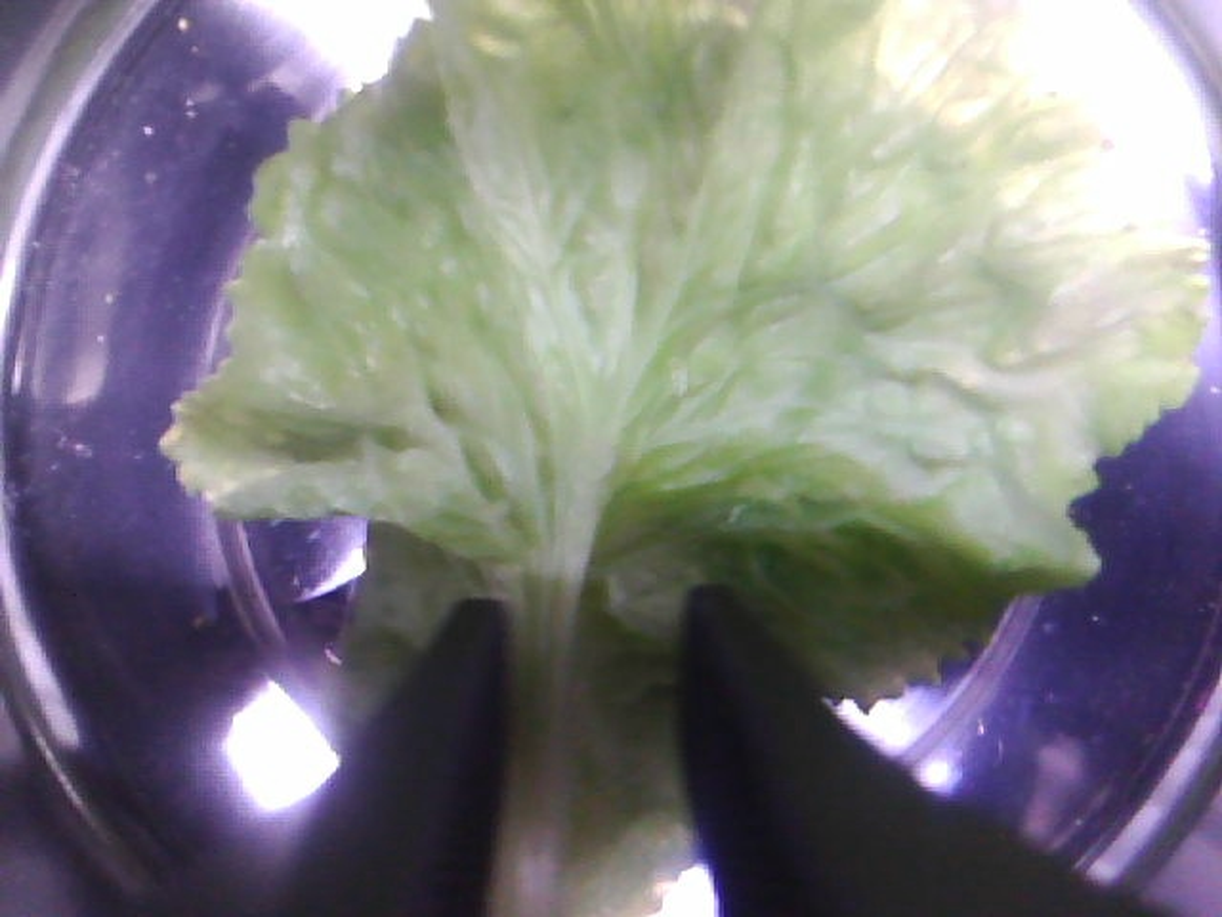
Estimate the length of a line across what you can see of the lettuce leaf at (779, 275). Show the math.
Physical size: about 10.5 cm
Opposite edges: (359, 591), (1043, 77)
Size in the image = sqrt((1043 - 359)^2 + (591 - 77)^2) = 856 px
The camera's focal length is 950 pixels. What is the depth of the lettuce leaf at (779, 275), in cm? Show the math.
Distance from the camera = focal length * physical size / size in the image = 950 * 10.5 / 856 = 11.7 cm
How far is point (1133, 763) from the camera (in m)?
0.138
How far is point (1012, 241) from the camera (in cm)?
10.9
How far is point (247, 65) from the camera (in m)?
0.141
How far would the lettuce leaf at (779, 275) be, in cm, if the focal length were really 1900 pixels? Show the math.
Distance from the camera = focal length * physical size / size in the image = 1900 * 10.5 / 856 = 23.3 cm
